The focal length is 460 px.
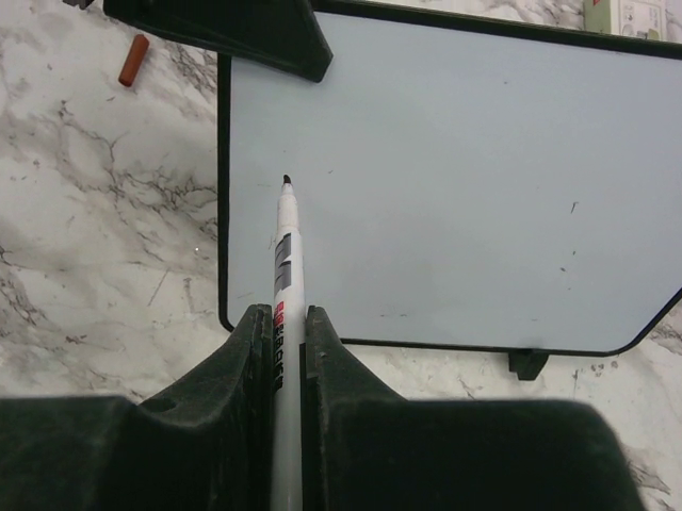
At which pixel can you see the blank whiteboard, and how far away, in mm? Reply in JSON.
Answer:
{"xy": [493, 181], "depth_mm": 244}

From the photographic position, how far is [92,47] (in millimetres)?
360

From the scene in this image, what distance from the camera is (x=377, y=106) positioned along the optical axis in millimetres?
215

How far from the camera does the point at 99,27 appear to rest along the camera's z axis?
0.364 m

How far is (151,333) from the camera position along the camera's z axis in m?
0.323

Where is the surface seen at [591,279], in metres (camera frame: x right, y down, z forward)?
(0.152, 0.015, 0.291)

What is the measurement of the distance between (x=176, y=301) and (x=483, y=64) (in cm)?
25.0

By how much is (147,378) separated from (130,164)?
6.38 inches

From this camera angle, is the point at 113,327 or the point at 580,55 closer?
the point at 580,55

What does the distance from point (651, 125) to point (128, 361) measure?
13.25 inches

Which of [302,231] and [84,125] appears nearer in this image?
[302,231]

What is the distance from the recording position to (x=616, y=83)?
0.688ft

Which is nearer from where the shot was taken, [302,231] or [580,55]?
[580,55]

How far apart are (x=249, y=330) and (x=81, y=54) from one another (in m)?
0.353

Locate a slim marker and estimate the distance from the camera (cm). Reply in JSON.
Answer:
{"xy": [286, 250], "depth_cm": 16.0}

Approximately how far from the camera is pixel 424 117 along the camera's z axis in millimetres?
219

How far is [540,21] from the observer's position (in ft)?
1.458

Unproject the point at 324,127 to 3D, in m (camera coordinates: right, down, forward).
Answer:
(-0.008, -0.061, 0.219)

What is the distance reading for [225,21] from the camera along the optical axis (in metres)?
0.174
